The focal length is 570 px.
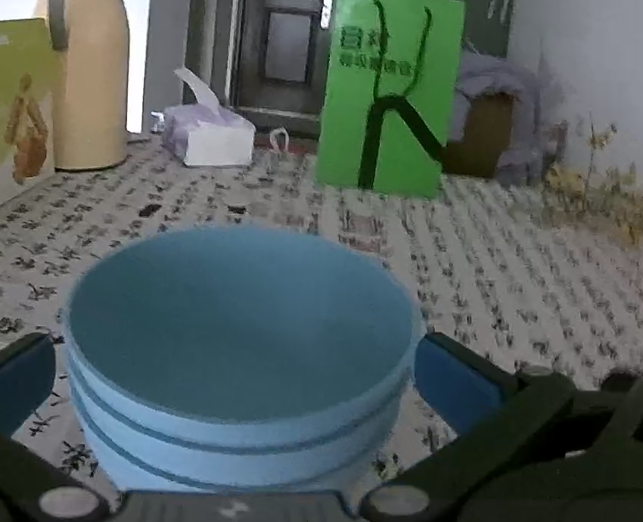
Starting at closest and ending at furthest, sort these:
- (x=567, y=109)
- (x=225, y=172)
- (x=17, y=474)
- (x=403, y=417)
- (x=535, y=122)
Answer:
(x=17, y=474), (x=403, y=417), (x=225, y=172), (x=535, y=122), (x=567, y=109)

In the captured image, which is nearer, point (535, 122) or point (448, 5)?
point (448, 5)

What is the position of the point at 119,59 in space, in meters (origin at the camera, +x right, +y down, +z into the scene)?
(-0.263, -0.265, 0.677)

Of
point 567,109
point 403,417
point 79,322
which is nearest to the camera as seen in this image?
point 79,322

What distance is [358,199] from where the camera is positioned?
2.432 ft

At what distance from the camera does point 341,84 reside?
73.2 cm

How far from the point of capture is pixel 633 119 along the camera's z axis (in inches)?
67.01

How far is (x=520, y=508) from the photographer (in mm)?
62

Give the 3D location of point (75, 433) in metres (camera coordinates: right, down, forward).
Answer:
(-0.135, 0.101, 0.288)

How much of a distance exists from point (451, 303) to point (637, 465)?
0.448 meters

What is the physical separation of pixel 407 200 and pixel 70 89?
47.1 centimetres

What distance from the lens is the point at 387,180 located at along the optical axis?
780 mm

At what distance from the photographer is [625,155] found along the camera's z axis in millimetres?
1749

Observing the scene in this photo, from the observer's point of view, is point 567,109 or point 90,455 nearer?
point 90,455

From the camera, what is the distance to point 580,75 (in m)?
2.132

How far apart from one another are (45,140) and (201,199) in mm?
208

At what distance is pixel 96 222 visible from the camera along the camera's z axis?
0.550 meters

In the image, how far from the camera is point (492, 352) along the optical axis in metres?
0.442

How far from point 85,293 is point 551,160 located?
2.417m

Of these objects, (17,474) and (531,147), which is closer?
(17,474)

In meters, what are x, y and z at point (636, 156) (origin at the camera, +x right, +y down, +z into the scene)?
(1.076, -0.313, 1.673)

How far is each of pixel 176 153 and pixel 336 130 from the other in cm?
23.8

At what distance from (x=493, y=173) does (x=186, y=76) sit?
2.945 feet
